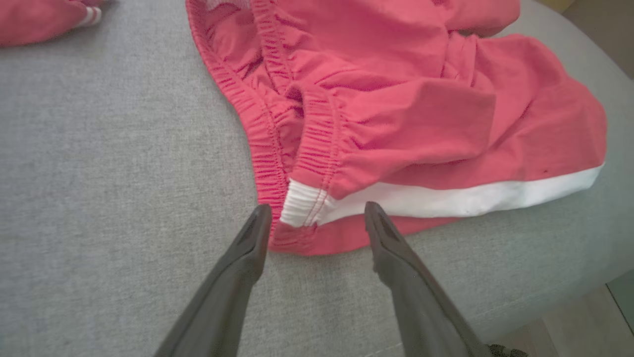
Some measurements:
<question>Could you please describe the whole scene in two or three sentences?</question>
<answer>A red garment with a white stripe and gathered, elastic-looking edges lies crumpled on a grey fabric surface. Two dark gripper fingers reach in from the bottom of the photo, with their tips near the garment's lower edge. Another bit of red and white fabric is partly visible in the top left corner.</answer>
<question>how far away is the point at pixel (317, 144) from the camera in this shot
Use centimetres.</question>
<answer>11.1</answer>
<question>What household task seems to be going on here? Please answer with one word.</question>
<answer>Laundry</answer>
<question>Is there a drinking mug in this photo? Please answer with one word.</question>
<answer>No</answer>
